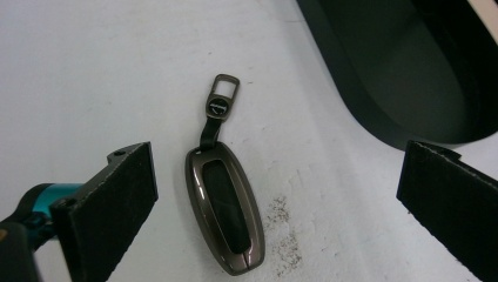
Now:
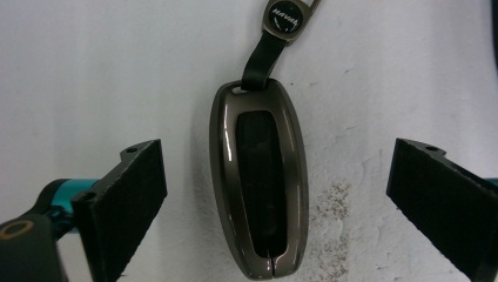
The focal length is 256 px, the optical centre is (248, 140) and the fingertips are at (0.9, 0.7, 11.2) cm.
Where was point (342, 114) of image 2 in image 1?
[267, 154]
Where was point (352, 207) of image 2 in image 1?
[291, 211]
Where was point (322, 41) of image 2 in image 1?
[244, 115]
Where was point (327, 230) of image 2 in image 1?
[279, 232]
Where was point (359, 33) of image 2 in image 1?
[265, 106]
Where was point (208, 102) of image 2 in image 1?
[182, 165]
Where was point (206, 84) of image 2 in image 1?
[178, 154]
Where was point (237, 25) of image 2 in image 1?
[191, 116]
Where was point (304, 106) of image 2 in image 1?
[243, 154]
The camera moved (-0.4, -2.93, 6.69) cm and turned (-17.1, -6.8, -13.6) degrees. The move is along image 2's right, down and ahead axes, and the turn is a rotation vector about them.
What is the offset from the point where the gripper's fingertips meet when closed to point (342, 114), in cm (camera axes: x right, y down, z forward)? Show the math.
Match in image 1: (267, 154)
Lens distortion: small
With the camera's turn undone = (267, 154) rotated by (17.1, 6.8, 13.6) degrees = (304, 85)
Shift in x = 304 - 342 = -38 px
Pixels from centre = 304 - 248 = 56 px
Depth = (focal length × move right - pixels from centre × move ahead) / shift = (256 × (-0.4) - 56 × 6.69) / (-38) = (-102.4 - 374.64) / (-38) = -477.04 / (-38) = 12.6 cm
Right of the camera = (x - centre x) × depth / focal length = (342 - 248) × 12.6 / 256 = 4.6 cm
Down from the camera = (y - centre y) × depth / focal length = (114 - 140) × 12.6 / 256 = -1.3 cm
From the fingertips = (right, down, depth) - fingertips = (4.6, -1.3, 12.6) - (0.9, 0.7, 11.2) = (3.7, -2.0, 1.4) cm
Is that point where the fingertips would close? no
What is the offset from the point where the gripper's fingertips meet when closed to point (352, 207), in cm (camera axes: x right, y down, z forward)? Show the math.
Match in image 1: (291, 211)
Lens distortion: small
With the camera's turn undone = (291, 211) rotated by (17.1, 6.8, 13.6) degrees = (312, 146)
Shift in y = 146 - 207 = -61 px
Pixels from centre = 146 - 140 = 6 px
Depth = (focal length × move down - pixels from centre × move ahead) / shift = (256 × (-2.93) - 6 × 6.69) / (-61) = (-750.08 - 40.14) / (-61) = -790.22 / (-61) = 13.0 cm
Right of the camera = (x - centre x) × depth / focal length = (352 - 248) × 13.0 / 256 = 5.3 cm
Down from the camera = (y - centre y) × depth / focal length = (207 - 140) × 13.0 / 256 = 3.4 cm
From the fingertips = (right, down, depth) - fingertips = (5.3, 3.4, 13.0) - (0.9, 0.7, 11.2) = (4.4, 2.7, 1.8) cm
Is that point where the fingertips would close? no
